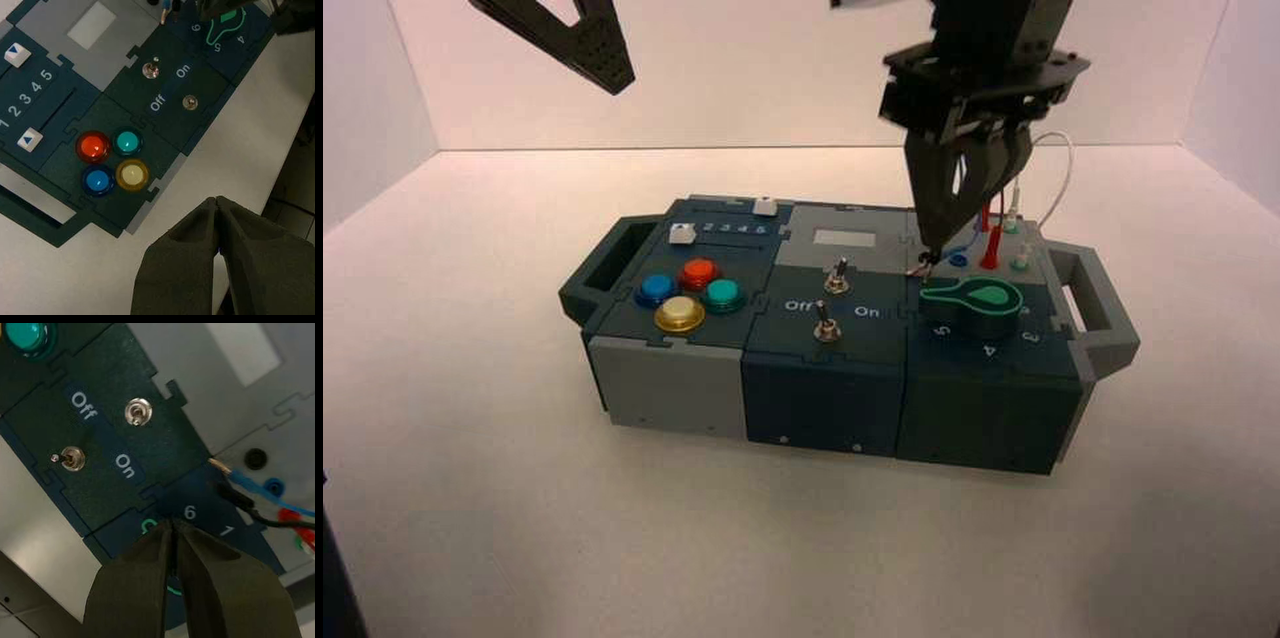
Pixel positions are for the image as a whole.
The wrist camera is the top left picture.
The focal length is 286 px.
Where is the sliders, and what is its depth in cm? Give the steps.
Position in the image: (15, 55)
Endpoints: (10, 62), (24, 46)
Size in the image = sqrt((24 - 10)^2 + (62 - 46)^2) = 21 px
True size: about 1.9 cm
Distance = focal length * true size / size in the image = 286 * 1.9 / 21 = 25.9 cm
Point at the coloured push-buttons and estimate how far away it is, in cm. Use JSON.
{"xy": [130, 173], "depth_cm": 28.4}
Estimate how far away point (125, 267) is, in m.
0.371
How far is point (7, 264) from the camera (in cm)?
33.4
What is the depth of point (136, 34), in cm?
30.0
